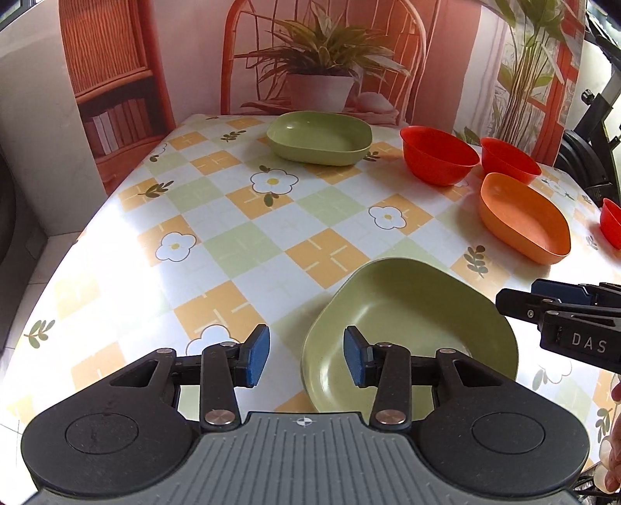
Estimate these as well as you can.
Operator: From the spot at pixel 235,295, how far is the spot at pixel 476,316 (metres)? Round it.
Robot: 0.20 m
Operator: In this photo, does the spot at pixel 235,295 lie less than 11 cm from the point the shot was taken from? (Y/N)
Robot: N
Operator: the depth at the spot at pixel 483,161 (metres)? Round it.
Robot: 0.39 m
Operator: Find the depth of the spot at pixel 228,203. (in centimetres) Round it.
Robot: 32 cm
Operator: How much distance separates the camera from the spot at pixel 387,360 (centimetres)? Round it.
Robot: 9 cm
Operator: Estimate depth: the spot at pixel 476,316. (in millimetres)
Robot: 201 mm
